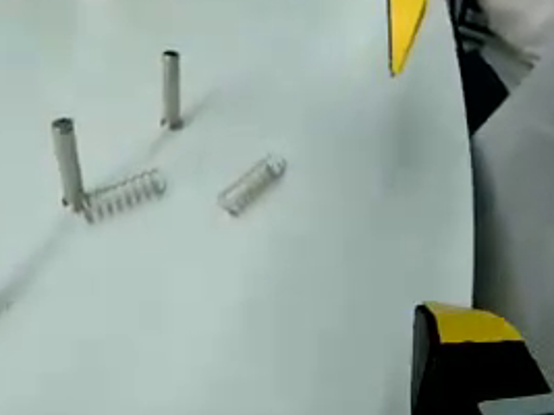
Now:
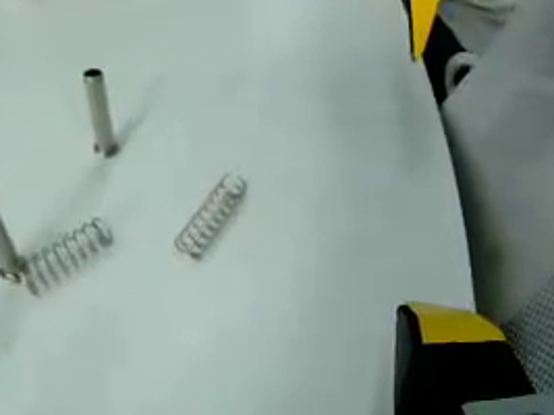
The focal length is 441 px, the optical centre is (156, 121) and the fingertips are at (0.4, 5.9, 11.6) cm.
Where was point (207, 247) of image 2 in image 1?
[245, 208]
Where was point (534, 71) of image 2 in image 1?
[553, 110]
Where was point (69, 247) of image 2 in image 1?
[127, 189]
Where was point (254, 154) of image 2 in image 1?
[298, 145]
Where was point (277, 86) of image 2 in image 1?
[331, 96]
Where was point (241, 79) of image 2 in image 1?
[301, 88]
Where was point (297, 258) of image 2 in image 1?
[321, 230]
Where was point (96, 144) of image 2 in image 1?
[163, 118]
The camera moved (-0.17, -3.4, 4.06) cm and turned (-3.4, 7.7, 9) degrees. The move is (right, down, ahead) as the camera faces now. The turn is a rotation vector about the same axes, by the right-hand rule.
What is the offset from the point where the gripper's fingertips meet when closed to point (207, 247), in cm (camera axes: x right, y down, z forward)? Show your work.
In image 1: (245, 208)
Lens distortion: small
Corrected for the turn = (245, 208) rotated by (3.4, -7.7, -9) degrees = (194, 170)
Disparity in y = 170 - 247 = -77 px
Pixels from centre = 170 - 121 = 49 px
Depth = (focal length · move down - pixels from centre · move ahead) / disparity = (441 · (-3.4) - 49 · 4.06) / (-77) = (-1499.4 - 198.94) / (-77) = -1698.34 / (-77) = 22.1 cm
Right of the camera ≈ 2.6 cm
Down from the camera ≈ 6.5 cm
Offset = (right, down, depth) - fingertips = (2.6, 6.5, 22.1) - (0.4, 5.9, 11.6) = (2.2, 0.6, 10.5) cm
Between the fingers? no
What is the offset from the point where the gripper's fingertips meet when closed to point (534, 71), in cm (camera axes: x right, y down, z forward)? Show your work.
In image 1: (553, 110)
Lens distortion: too large to triangulate
Depth ≈ 20.1 cm
Right of the camera ≈ 23.9 cm
Down from the camera ≈ -3.2 cm
Offset = (right, down, depth) - fingertips = (23.9, -3.2, 20.1) - (0.4, 5.9, 11.6) = (23.5, -9.1, 8.5) cm
Between the fingers? no
